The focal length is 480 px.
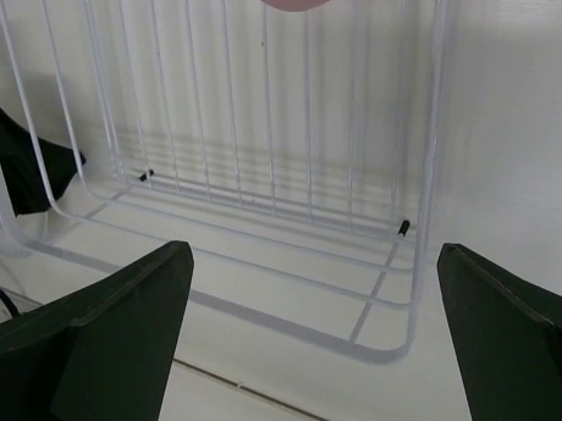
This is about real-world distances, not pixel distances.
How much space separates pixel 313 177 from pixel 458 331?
235 mm

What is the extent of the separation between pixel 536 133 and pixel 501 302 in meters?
0.207

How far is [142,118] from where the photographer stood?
0.416 m

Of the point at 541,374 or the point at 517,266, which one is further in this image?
the point at 517,266

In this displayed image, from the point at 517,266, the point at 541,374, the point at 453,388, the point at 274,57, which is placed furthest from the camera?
the point at 453,388

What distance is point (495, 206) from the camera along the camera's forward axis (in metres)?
0.294

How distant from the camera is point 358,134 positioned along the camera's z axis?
0.321 metres

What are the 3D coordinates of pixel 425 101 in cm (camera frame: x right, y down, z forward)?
(9.0, -6.8, 28.9)

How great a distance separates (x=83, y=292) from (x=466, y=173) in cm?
25.1

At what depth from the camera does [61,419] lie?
0.262 ft

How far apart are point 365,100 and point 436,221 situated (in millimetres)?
94

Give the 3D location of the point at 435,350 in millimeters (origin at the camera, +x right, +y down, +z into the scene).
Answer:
(118, 107, 364)

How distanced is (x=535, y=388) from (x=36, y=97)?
0.503m

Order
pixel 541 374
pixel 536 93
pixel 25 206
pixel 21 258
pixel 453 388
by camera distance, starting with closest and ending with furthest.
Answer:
pixel 541 374
pixel 536 93
pixel 453 388
pixel 25 206
pixel 21 258

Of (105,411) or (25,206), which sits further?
(25,206)

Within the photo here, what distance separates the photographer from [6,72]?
1.583 ft

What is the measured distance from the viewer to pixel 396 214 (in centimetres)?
33.2

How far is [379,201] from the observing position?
13.19 inches

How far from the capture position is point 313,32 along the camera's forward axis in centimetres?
30.8

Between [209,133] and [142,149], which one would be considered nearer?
[209,133]

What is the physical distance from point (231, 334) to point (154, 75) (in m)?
0.251

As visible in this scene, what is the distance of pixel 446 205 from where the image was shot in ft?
1.018

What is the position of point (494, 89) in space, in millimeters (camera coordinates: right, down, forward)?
(124, -70, 266)
